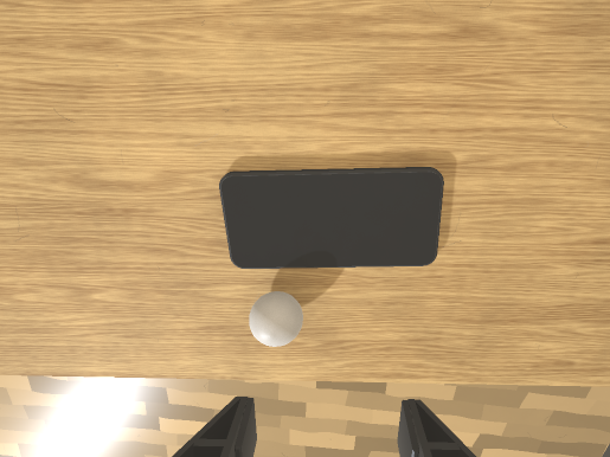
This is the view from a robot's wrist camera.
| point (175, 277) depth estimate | 288 mm |
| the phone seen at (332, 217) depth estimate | 247 mm |
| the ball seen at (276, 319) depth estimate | 251 mm |
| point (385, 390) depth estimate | 317 mm |
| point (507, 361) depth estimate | 293 mm |
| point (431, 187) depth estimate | 232 mm |
